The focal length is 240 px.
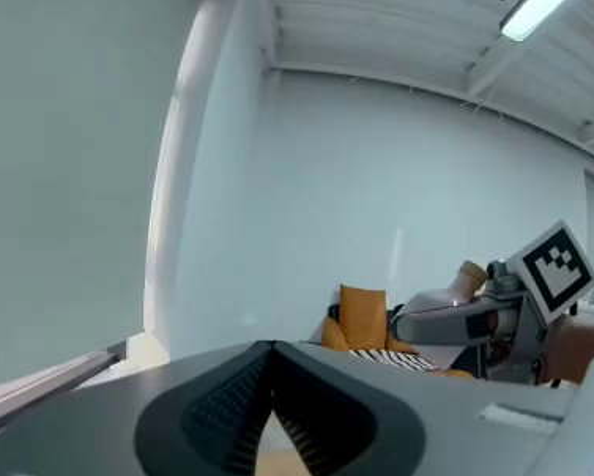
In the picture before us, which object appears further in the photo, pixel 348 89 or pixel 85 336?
pixel 348 89

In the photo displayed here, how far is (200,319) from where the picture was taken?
1272 mm

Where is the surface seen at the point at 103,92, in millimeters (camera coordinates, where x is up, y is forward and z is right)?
(478, 547, -627)

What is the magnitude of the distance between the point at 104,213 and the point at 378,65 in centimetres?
242.9

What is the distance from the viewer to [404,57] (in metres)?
1.811

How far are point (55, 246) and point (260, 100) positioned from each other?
6.657ft

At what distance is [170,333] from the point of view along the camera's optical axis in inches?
36.87

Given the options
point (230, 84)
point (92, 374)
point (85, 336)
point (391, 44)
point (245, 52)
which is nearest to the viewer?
point (85, 336)

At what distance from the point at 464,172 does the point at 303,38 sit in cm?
195.3

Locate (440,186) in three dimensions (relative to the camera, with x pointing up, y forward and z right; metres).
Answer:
(0.453, 2.015, 1.324)

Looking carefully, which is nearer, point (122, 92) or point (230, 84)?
point (122, 92)

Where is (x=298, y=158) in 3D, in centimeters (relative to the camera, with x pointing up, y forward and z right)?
(69.6, 200.8, 2.1)

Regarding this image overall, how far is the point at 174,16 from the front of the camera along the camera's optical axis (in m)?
0.759

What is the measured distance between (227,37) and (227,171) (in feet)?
2.557

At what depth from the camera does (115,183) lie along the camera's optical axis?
27.42 inches

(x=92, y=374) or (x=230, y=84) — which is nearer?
(x=92, y=374)

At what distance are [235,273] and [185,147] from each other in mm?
1211

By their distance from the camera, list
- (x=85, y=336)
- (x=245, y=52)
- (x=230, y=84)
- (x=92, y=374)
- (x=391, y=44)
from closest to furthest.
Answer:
(x=85, y=336) < (x=92, y=374) < (x=230, y=84) < (x=245, y=52) < (x=391, y=44)

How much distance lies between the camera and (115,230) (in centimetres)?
72.7

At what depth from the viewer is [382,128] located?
2024 mm

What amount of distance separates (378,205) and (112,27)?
6.751 feet

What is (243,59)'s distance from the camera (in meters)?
1.301

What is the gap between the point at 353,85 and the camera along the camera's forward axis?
2034mm
